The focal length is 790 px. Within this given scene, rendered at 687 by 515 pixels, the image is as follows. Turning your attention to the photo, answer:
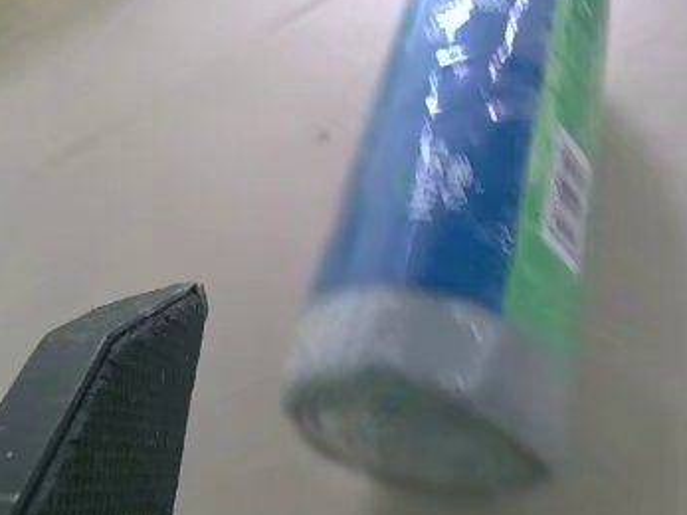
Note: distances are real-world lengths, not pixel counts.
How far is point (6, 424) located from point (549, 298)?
87 millimetres

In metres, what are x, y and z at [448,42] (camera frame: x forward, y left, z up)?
(0.162, -0.022, 0.045)

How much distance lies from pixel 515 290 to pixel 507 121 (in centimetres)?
3.7

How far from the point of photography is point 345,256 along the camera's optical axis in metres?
0.14

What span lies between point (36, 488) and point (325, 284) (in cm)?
7.6

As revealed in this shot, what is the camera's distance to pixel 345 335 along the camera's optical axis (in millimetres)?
121

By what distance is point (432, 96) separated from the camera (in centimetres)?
15.1

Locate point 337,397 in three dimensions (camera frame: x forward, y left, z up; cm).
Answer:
(12.2, 0.1, -2.2)

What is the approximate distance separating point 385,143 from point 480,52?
0.092 feet

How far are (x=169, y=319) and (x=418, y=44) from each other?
10.0 cm

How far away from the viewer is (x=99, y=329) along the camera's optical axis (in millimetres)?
81

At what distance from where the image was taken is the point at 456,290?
0.12 m

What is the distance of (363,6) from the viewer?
255mm

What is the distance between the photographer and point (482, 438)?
0.385 feet

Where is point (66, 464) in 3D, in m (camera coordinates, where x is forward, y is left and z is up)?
(0.064, 0.022, -0.017)

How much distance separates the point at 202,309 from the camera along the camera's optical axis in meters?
0.10

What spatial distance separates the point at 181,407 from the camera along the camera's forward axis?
0.09m

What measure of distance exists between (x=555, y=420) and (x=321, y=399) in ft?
0.12
